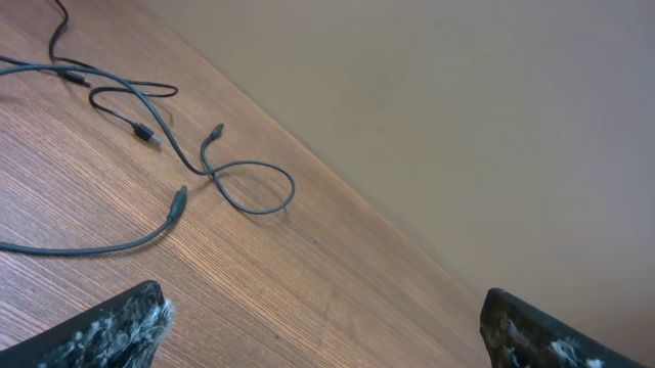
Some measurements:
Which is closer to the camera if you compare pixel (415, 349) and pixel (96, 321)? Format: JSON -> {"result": "pixel (96, 321)"}
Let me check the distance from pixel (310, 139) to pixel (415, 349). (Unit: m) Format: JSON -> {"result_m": 0.386}
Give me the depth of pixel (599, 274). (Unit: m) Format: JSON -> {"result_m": 0.640}
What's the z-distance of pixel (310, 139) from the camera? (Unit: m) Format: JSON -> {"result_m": 0.624}
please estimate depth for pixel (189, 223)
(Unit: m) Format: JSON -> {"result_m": 0.311}
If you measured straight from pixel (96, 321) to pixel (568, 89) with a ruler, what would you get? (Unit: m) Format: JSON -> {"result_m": 0.652}
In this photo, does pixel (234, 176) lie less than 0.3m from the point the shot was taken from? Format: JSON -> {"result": false}
